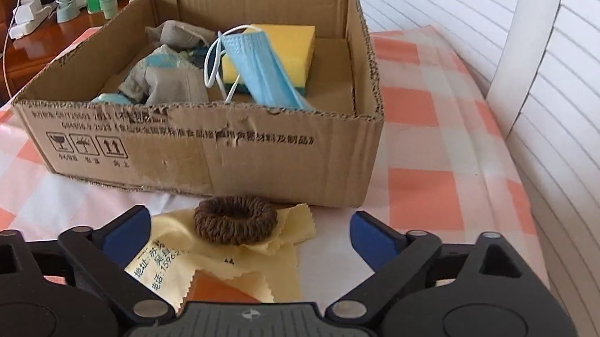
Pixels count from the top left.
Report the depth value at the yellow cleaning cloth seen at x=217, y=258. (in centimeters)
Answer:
17.2
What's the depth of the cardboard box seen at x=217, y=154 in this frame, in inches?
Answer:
7.6
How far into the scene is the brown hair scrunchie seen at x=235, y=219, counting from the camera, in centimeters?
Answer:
18.6
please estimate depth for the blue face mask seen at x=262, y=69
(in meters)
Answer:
0.188
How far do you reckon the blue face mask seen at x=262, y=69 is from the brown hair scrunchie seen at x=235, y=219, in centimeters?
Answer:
8.7
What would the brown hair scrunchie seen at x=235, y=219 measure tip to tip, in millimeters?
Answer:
48
